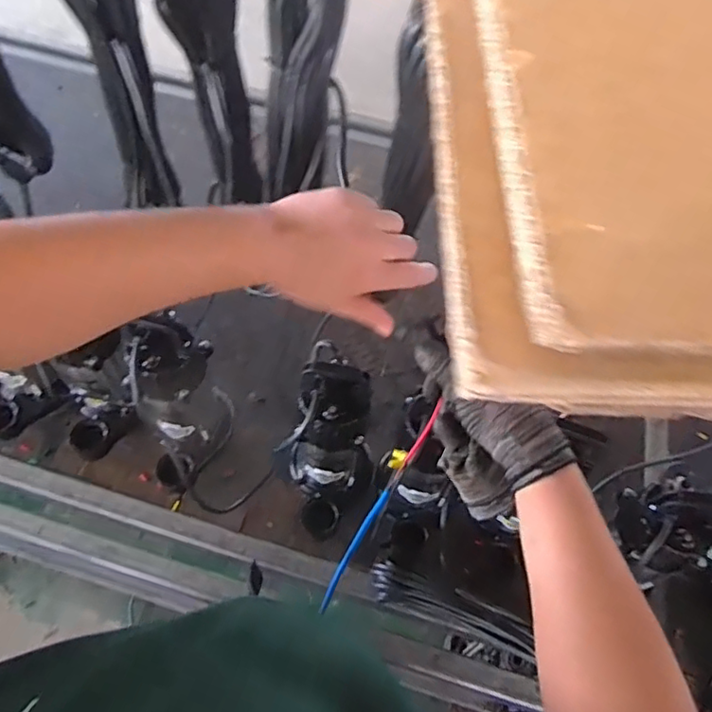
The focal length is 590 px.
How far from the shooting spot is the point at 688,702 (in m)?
0.398

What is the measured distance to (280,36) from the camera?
1.589 ft

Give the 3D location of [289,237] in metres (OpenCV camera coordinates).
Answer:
(-0.053, -0.095, 0.474)

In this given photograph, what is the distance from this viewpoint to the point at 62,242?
14.56 inches

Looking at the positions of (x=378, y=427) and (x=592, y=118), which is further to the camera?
(x=378, y=427)

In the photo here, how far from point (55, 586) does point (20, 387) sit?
2.903ft

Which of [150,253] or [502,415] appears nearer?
[150,253]

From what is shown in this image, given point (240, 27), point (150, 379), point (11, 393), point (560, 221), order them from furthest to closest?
point (11, 393)
point (150, 379)
point (240, 27)
point (560, 221)

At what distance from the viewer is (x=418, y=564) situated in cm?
83.5

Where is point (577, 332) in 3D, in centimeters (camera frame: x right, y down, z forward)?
(5.2, -0.5, 13.9)

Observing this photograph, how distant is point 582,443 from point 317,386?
0.311 m

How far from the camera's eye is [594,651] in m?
0.419

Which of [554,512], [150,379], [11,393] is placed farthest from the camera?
[11,393]

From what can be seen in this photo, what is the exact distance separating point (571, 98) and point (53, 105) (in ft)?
5.077

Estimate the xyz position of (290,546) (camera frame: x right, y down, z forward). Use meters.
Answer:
(-0.099, 0.286, 0.886)

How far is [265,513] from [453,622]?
0.312 metres

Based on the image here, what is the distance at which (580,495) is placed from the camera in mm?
459

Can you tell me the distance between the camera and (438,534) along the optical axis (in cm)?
84.2

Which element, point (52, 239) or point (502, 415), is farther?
point (502, 415)

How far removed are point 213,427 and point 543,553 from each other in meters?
0.540

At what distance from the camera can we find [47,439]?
36.98 inches

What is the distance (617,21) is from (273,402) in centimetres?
87.2

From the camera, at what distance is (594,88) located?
170 millimetres
